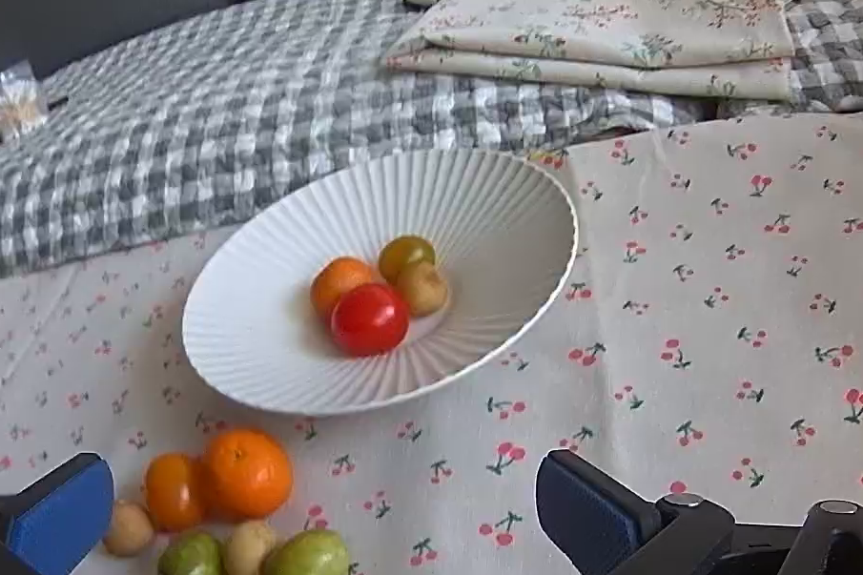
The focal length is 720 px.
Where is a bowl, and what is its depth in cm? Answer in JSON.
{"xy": [503, 226], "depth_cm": 38.1}
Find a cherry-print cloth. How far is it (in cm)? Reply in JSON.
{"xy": [772, 329], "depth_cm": 28.1}
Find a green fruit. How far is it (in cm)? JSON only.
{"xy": [312, 562], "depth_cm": 26.2}
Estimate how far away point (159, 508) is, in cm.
31.4
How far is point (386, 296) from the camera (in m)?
0.35
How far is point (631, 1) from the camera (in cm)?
50.6
